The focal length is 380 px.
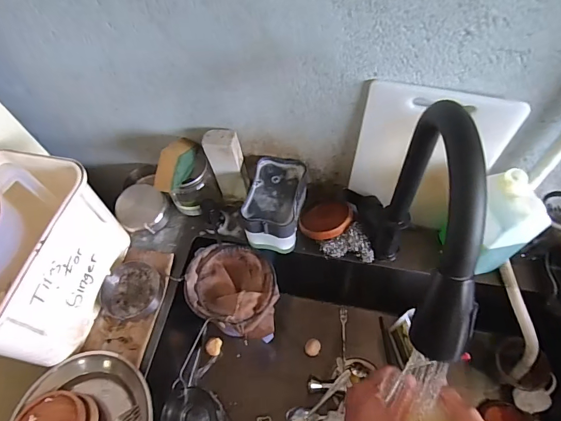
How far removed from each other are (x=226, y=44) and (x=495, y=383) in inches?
32.78

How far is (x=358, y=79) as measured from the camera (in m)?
0.49

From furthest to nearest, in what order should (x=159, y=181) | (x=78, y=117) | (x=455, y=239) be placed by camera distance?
(x=78, y=117) → (x=159, y=181) → (x=455, y=239)

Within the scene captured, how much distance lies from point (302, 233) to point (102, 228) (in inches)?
13.43

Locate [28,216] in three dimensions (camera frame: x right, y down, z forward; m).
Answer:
(-0.363, 0.009, 0.538)

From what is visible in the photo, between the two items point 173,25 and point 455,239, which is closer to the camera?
point 455,239

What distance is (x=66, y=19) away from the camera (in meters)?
0.51

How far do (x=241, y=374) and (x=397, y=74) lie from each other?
64.5 centimetres

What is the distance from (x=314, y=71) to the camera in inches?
19.53

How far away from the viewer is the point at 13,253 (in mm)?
513

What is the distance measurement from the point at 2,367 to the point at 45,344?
1.354 feet

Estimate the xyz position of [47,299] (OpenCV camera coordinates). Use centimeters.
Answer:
(-32.4, 12.3, 52.2)

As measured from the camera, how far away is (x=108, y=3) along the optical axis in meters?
0.47

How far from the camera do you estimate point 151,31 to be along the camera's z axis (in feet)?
1.62

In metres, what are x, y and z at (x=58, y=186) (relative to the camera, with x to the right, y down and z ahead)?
(-0.384, -0.041, 0.645)

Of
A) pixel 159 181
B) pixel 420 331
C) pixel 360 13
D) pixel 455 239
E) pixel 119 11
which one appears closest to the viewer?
pixel 455 239

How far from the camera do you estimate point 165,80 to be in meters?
0.57

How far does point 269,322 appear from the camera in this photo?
626 mm

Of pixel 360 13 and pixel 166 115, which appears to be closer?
pixel 360 13

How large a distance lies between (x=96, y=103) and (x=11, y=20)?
16.3 cm

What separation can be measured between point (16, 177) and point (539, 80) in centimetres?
69.2

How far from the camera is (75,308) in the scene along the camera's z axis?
0.58 meters

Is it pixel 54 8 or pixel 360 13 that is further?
pixel 54 8
